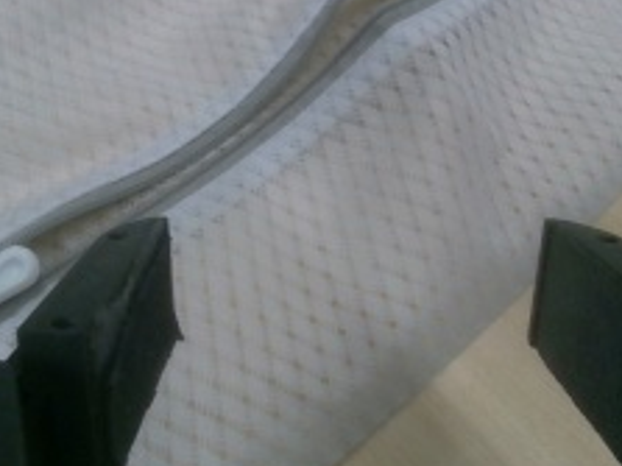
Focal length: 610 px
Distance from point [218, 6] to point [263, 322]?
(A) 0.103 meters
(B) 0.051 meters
(A)
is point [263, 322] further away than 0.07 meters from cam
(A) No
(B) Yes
(B)
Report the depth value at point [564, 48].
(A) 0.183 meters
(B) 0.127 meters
(A)
